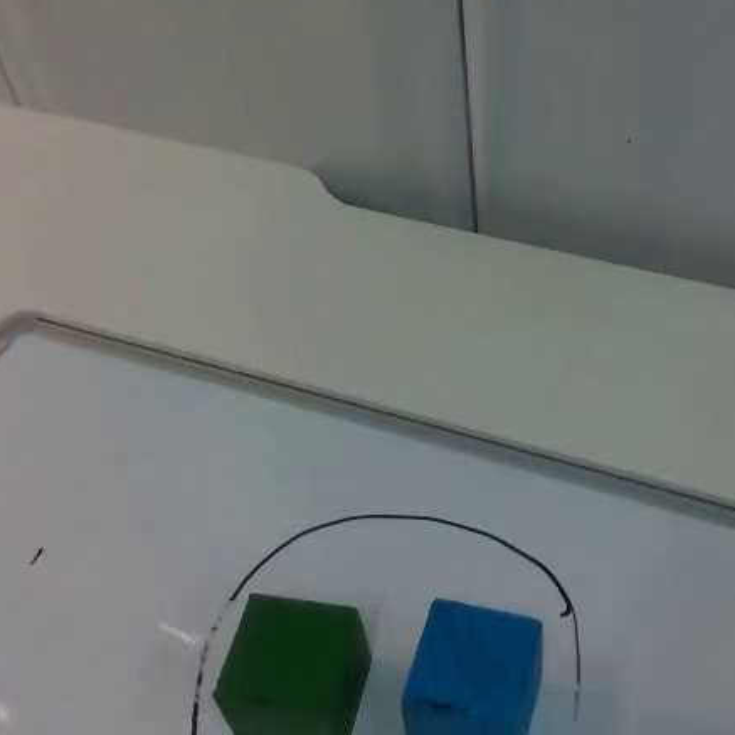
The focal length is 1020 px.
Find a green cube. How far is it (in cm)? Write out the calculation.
Pixel: (290, 665)
Endpoints: (223, 661), (365, 680)
Span in pixels = √((365 − 223)² + (680 − 661)²) = 143 px
Real span ≈ 6.4 cm
Depth = focal length × real span / span in pixels = 1020 × 6.4 / 143 = 45.7 cm
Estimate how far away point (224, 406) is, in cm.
60.8
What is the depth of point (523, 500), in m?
0.552
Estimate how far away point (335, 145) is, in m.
0.745
